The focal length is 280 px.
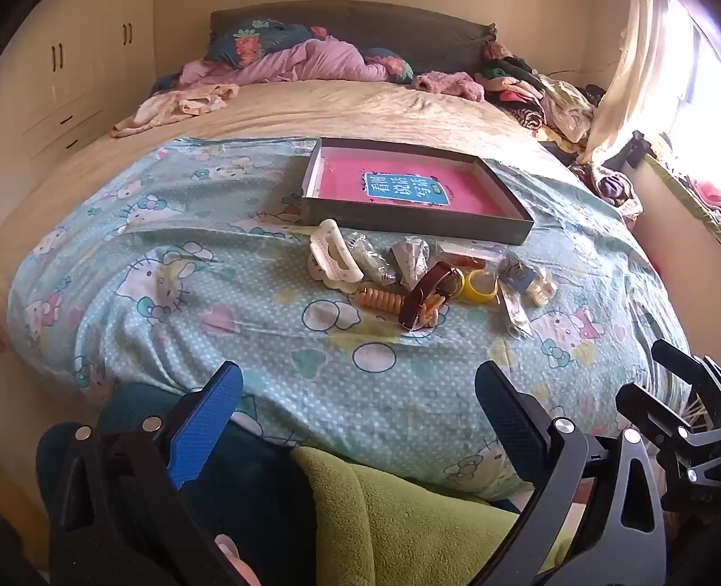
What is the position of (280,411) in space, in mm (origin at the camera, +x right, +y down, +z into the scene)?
(-60, 90, 197)

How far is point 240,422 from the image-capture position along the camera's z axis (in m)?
0.194

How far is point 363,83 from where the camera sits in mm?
1195

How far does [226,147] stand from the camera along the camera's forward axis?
48.3cm

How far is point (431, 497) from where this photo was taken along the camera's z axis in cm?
14.4

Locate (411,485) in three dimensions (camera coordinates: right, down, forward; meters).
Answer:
(0.034, 0.126, 0.153)

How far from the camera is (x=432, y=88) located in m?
1.172

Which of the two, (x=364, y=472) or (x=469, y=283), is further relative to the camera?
(x=469, y=283)

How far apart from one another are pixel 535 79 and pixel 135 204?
87.19 inches

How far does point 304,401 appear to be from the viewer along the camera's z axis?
0.207 metres

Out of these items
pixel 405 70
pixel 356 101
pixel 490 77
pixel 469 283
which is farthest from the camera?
pixel 490 77

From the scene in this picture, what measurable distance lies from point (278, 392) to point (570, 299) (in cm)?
35.5

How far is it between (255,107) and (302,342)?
0.869m

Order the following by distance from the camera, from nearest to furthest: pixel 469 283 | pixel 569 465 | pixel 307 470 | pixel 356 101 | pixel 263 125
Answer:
pixel 569 465
pixel 307 470
pixel 469 283
pixel 263 125
pixel 356 101

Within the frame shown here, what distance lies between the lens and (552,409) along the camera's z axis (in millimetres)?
214

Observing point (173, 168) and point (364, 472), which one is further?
point (173, 168)

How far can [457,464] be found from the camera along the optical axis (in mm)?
206

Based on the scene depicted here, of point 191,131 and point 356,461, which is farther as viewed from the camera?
point 191,131

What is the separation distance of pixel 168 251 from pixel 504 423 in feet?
1.135

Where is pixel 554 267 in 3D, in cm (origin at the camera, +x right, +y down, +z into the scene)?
(26.9, -3.4, 32.6)

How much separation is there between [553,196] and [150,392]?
29.26 inches

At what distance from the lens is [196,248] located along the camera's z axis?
11.05 inches

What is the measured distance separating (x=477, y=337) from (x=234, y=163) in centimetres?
46.1
